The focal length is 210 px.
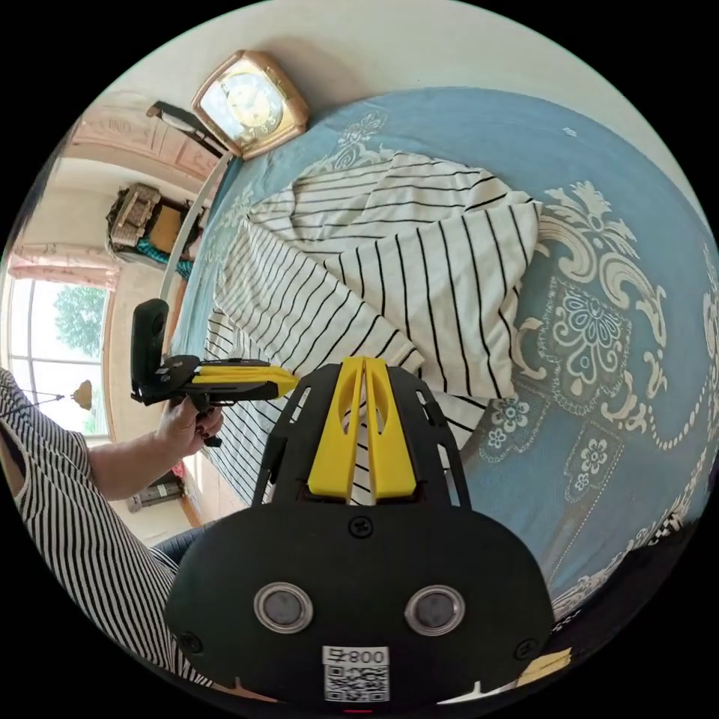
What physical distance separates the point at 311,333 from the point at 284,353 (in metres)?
0.054

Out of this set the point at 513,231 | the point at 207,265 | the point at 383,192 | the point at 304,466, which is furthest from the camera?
the point at 207,265

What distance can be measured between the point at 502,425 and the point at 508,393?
3.6 cm

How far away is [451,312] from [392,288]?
2.58 inches

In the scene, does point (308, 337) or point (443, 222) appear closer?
point (443, 222)

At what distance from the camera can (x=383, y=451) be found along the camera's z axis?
7.0 cm

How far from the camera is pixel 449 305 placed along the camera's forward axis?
0.569 ft

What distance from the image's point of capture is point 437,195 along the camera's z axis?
0.178m

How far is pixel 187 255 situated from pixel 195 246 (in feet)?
0.436

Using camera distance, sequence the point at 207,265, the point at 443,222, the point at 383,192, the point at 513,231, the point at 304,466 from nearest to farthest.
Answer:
the point at 304,466, the point at 513,231, the point at 443,222, the point at 383,192, the point at 207,265

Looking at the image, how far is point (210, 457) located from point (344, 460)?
53.0cm

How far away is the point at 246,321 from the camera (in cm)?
31.9

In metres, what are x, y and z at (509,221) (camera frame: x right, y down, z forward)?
(0.136, -0.132, 0.137)

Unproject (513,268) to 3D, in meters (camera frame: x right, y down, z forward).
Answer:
(0.130, -0.082, 0.141)

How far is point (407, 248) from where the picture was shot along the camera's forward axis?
7.66 inches

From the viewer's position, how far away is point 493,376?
150mm

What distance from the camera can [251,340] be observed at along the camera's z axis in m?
0.318

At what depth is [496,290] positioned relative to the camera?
0.151 metres

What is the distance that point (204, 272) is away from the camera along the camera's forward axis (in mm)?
481

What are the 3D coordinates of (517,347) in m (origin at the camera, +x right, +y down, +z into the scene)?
(0.138, -0.016, 0.156)

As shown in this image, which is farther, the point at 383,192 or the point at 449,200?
the point at 383,192

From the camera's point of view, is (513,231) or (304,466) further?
(513,231)

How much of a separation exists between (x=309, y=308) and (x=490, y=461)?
0.264 m
